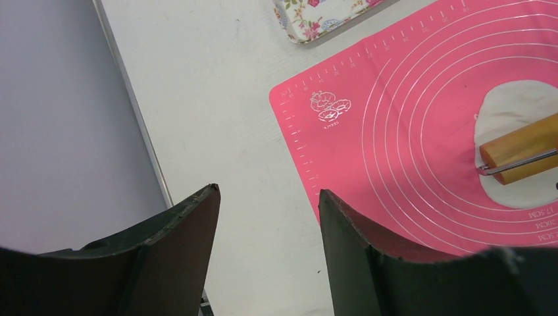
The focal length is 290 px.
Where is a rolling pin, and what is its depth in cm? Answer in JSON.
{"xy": [520, 155], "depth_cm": 24.2}
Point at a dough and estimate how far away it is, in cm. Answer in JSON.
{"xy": [520, 102], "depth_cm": 26.4}
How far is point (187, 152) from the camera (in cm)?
40.2
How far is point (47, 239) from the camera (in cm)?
30.4
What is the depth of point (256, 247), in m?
0.38
